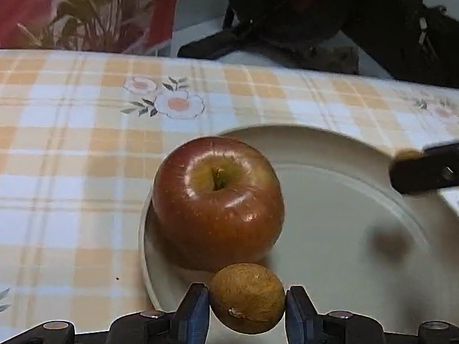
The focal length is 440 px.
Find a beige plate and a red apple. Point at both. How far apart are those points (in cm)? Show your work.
Beige plate: pixel (369, 250), depth ≈ 25.8 cm
Red apple: pixel (215, 189), depth ≈ 19.9 cm
Offset in the image plane ≈ 9.6 cm
Depth offset = 25.8 − 19.9 = 5.9 cm
Distance = √(offset in the image plane² + depth offset²) = √(9.6² + 5.9²) = 11.3 cm
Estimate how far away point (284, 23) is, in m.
1.320
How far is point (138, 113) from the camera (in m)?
0.316
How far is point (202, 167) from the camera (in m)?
0.198
